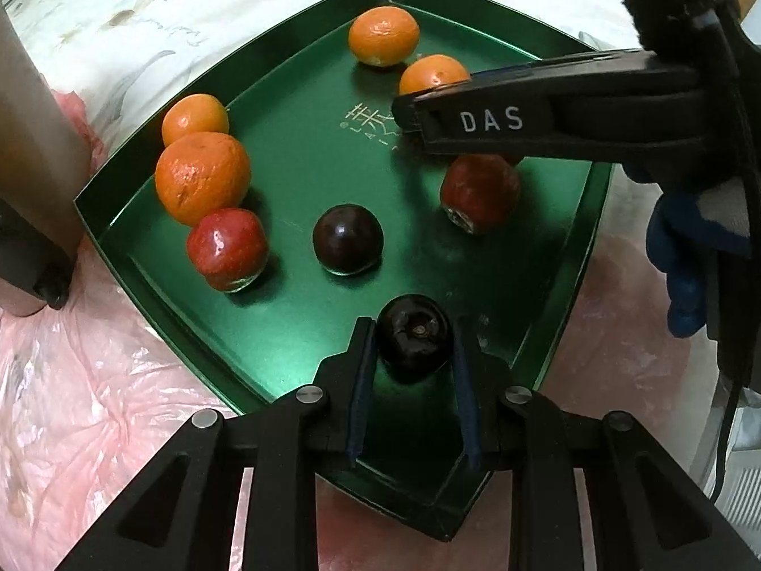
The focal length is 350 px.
From where the picture was taken, the green tray near 309,112 is about 19 centimeters away.
The breadth of the small dark fruit near 346,235 is about 3 centimeters.
As the crow flies, the green tray near 309,112 to the small dark fruit near 346,235 is 10 centimeters.
